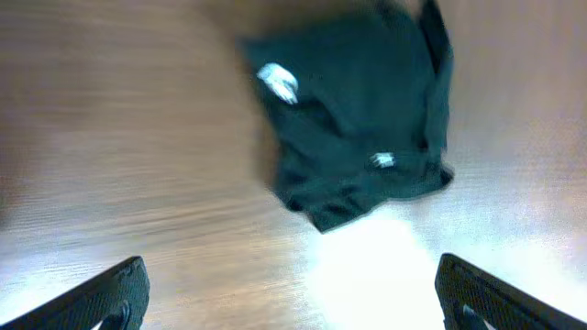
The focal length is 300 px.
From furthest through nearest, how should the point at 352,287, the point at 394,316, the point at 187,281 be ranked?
the point at 394,316 > the point at 352,287 > the point at 187,281

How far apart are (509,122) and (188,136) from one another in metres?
0.332

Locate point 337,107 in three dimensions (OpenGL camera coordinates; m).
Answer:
(0.032, 0.043, -0.220)

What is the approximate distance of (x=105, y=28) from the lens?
0.685ft

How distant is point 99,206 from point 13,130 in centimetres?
7.6

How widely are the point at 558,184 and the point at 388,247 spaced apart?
0.785ft

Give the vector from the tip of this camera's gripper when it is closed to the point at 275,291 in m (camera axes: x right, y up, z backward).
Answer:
(-0.017, -0.089, -0.193)

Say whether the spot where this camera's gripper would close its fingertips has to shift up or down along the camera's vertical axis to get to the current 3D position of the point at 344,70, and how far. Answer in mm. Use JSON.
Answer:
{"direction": "up", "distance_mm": 102}

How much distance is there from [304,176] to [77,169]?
174 millimetres

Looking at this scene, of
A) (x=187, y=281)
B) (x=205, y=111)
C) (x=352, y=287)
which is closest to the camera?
(x=205, y=111)

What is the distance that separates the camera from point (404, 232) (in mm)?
315

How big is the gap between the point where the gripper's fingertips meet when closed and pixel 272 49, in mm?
160

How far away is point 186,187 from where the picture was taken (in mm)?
246

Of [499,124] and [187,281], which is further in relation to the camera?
[499,124]

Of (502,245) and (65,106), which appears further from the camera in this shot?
(502,245)

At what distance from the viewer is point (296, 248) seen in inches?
11.22

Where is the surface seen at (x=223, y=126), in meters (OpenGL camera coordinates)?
(-0.058, 0.032, -0.244)

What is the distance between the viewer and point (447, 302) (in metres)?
0.089

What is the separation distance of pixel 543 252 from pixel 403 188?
25.6 cm

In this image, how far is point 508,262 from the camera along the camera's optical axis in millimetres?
367

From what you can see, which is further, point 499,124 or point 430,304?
point 430,304

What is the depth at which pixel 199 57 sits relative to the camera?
8.99 inches

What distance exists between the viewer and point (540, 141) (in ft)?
1.118

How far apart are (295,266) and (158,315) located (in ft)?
0.426

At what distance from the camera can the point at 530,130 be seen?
0.333 m

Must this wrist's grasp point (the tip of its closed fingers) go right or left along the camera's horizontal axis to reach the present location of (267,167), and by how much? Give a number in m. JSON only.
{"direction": "left", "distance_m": 0.022}

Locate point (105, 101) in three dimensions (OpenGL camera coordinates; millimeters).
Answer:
(-139, 47, -218)
